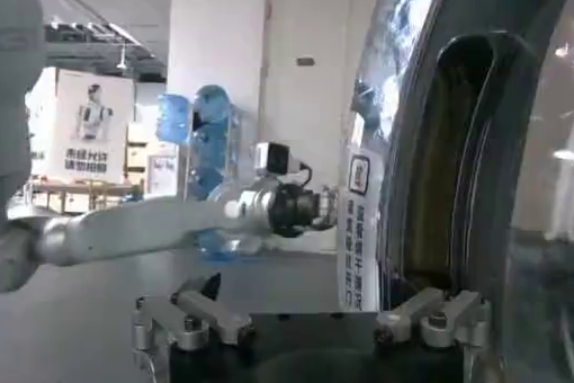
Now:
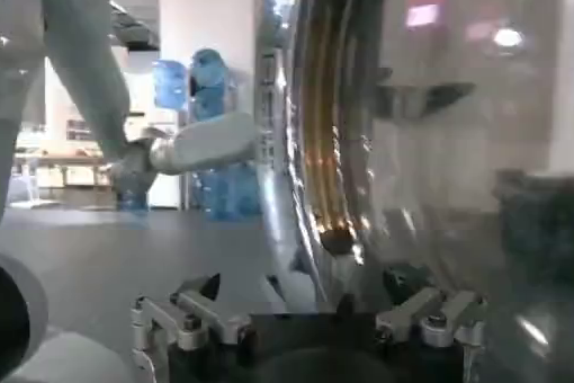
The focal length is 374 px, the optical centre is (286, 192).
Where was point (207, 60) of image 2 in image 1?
[212, 96]
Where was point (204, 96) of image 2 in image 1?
[206, 131]
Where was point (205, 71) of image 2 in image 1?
[209, 107]
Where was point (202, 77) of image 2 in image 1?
[205, 112]
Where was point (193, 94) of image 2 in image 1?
[195, 128]
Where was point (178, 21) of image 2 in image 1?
[186, 58]
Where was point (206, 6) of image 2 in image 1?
[215, 45]
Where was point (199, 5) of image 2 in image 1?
[208, 43]
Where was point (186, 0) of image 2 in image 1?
[195, 38]
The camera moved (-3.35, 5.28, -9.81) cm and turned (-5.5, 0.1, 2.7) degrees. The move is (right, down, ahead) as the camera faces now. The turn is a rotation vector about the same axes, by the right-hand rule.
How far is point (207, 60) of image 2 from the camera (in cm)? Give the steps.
Same point in image 1: (212, 96)
Lens distortion: small
Corrected for the turn = (212, 96) rotated by (5.5, -0.1, -2.7) degrees = (204, 60)
Disparity in x = 204 - 207 = -3 px, too small to triangulate
Estimated depth ≈ 619.3 cm
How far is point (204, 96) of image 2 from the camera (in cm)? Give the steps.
Same point in image 1: (206, 131)
Lens distortion: small
Corrected for the turn = (206, 131) rotated by (5.5, -0.1, -2.7) degrees = (200, 97)
Disparity in x = 200 - 204 = -4 px, too small to triangulate
Estimated depth ≈ 610.9 cm
